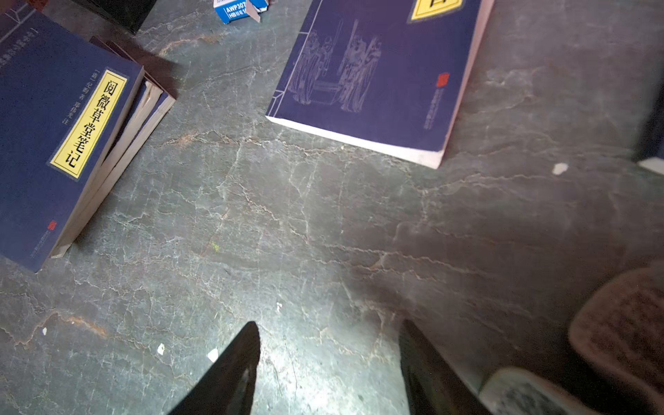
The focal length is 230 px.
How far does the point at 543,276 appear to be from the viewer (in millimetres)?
122

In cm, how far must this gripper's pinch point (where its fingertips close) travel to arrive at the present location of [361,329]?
5.5

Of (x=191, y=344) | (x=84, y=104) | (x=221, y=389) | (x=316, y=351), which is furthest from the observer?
(x=84, y=104)

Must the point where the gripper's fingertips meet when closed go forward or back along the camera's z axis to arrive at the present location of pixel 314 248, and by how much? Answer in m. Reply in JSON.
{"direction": "forward", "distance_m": 0.065}

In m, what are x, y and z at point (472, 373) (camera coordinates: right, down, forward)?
(0.077, 0.083, 0.122)

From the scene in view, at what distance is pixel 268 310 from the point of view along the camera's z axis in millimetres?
161

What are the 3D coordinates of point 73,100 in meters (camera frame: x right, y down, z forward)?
(-0.241, -0.092, 0.220)

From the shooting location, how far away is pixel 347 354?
141mm

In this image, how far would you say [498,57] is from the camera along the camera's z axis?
149 millimetres

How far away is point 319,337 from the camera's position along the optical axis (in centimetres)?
14.8

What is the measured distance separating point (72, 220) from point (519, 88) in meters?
0.370

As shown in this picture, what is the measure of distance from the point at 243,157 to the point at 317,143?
0.066m

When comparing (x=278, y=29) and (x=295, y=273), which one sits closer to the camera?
(x=295, y=273)

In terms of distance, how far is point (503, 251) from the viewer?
0.129 m

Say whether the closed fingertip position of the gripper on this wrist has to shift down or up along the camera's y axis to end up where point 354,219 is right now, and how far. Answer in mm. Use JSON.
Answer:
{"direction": "up", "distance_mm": 41}

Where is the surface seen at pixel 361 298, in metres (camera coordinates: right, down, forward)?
(0.021, 0.055, 0.145)

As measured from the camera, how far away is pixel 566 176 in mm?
127

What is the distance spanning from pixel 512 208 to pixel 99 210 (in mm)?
348

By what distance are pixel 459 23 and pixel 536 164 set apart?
3.36 inches

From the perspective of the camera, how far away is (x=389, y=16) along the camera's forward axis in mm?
159

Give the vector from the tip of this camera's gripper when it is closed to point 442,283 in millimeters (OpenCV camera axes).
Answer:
(66, -8, 39)

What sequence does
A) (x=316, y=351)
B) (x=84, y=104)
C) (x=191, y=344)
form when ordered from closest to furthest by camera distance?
(x=316, y=351) → (x=191, y=344) → (x=84, y=104)

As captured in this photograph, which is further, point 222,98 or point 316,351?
point 222,98

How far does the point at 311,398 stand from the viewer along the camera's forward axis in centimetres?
14.2

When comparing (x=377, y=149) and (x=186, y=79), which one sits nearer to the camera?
(x=377, y=149)

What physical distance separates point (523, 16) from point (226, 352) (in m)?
0.236

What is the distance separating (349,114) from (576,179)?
132 mm
